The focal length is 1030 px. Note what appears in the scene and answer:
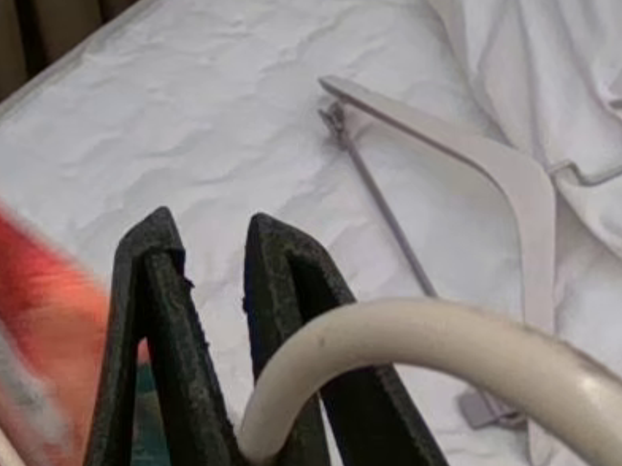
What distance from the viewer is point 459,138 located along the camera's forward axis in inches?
39.38

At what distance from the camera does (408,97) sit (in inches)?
42.64

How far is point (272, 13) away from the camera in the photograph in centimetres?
116.7

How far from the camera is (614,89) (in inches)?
36.87

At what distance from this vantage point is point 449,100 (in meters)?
1.079

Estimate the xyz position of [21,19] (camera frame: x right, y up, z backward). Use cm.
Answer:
(-52.5, 38.7, -181.1)

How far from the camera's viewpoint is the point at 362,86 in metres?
1.072

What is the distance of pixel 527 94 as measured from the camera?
0.988 metres

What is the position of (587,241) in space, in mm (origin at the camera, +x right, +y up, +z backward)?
(241, -9, -958)

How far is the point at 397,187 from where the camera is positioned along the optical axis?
1005mm

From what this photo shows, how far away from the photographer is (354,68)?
1.110 m

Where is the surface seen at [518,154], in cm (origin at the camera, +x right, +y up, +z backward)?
(18.2, 7.0, -97.0)
